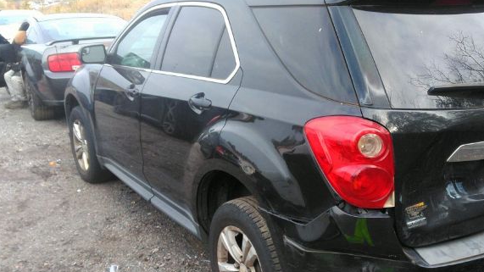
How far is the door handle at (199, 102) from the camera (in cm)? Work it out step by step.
Edges: (193, 112), (210, 99)
True span: about 11.6 cm
Apparent span = sqrt((210 - 193)^2 + (112 - 99)^2) = 21 px
Focal length: about 480 px
Depth = focal length * true span / apparent span = 480 * 11.6 / 21 = 265.1 cm
